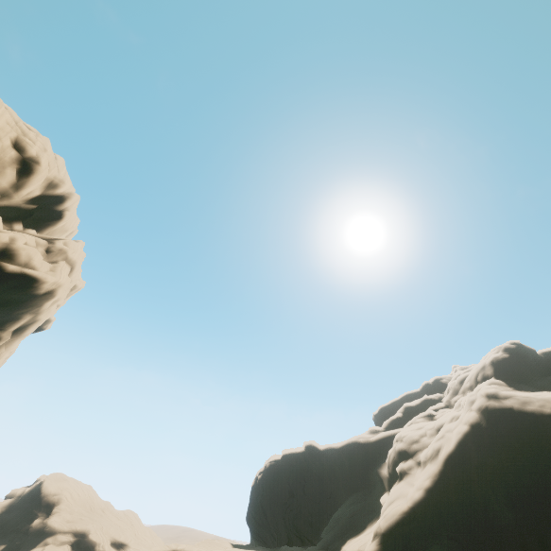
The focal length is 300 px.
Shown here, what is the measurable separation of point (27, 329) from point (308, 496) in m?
39.7

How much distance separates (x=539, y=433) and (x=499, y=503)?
656cm

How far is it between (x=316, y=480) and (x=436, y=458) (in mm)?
20808

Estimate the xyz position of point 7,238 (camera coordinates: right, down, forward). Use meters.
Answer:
(-20.24, -2.71, 22.78)

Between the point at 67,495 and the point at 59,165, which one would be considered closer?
the point at 59,165

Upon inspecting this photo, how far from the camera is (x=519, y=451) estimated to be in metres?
23.8

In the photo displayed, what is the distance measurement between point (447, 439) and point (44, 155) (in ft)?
146

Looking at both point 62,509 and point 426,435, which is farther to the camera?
point 62,509

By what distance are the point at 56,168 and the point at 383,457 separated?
4773cm

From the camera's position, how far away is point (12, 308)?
84.6 ft

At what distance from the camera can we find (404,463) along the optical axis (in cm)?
3021

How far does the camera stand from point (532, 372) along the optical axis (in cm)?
3698

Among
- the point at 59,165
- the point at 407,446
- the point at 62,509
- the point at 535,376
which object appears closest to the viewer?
the point at 59,165

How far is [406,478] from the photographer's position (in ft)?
92.2

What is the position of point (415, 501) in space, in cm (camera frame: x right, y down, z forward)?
(1126, 1826, 2394)

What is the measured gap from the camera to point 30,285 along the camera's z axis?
2496cm

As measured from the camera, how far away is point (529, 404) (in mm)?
26632

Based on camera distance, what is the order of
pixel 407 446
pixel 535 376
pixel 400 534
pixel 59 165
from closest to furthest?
1. pixel 400 534
2. pixel 59 165
3. pixel 407 446
4. pixel 535 376

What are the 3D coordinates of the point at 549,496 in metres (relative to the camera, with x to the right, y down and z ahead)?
(19.07, 15.45, 20.74)

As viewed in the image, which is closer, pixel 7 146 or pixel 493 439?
pixel 7 146

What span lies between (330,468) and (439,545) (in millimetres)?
22053

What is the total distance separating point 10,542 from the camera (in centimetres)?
6451

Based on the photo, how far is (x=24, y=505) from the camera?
72.6 metres
